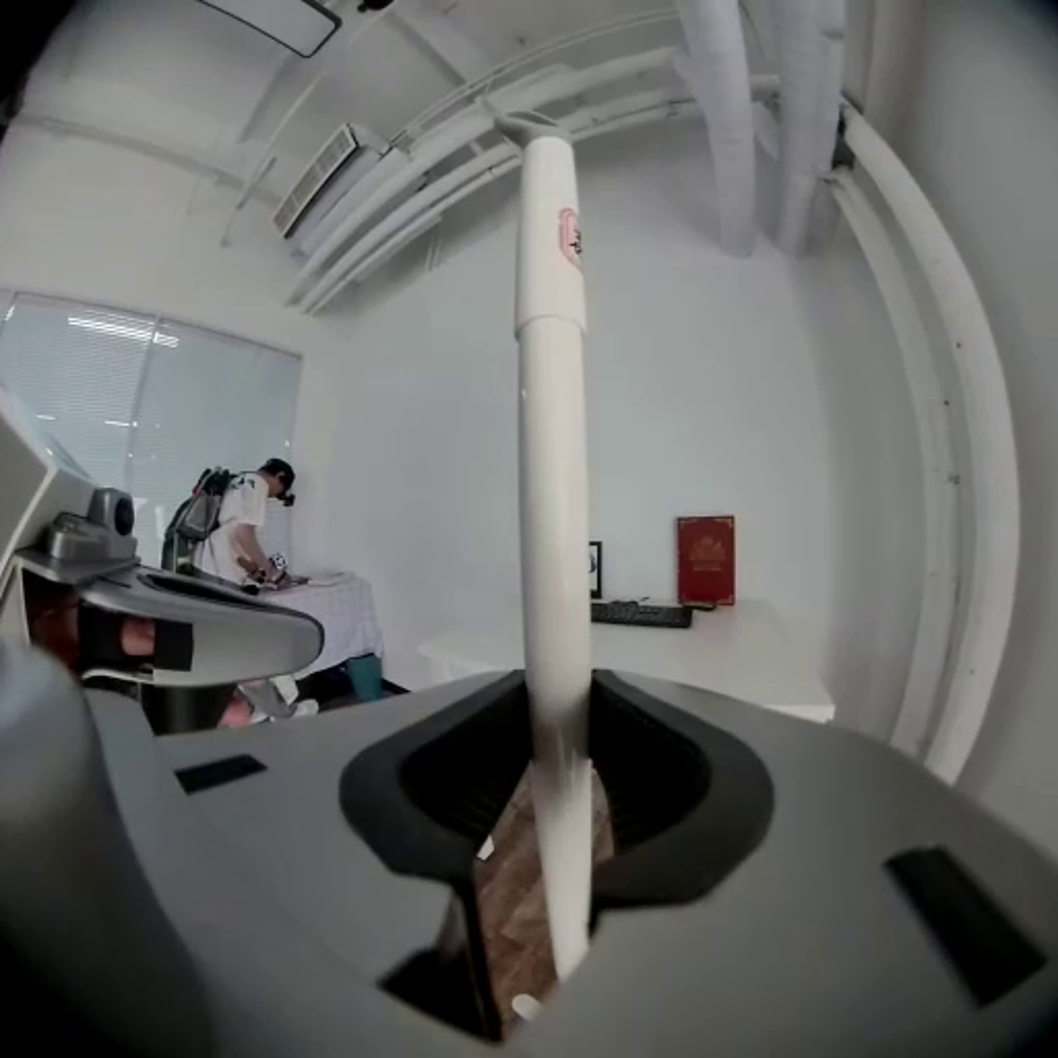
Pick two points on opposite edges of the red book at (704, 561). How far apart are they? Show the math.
Actual span ~ 17.0 cm
Endpoints: (678, 561), (734, 561)
Span in pixels = 734 - 678 = 56 px
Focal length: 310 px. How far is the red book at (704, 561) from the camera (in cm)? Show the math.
Distance = focal length * actual span / span in pixels = 310 * 17.0 / 56 = 94.1 cm
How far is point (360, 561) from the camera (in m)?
1.730
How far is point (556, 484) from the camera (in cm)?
9.4
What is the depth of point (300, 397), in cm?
177.2
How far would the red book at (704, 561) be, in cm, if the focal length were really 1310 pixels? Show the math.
Distance = focal length * actual span / span in pixels = 1310 * 17.0 / 56 = 397.7 cm
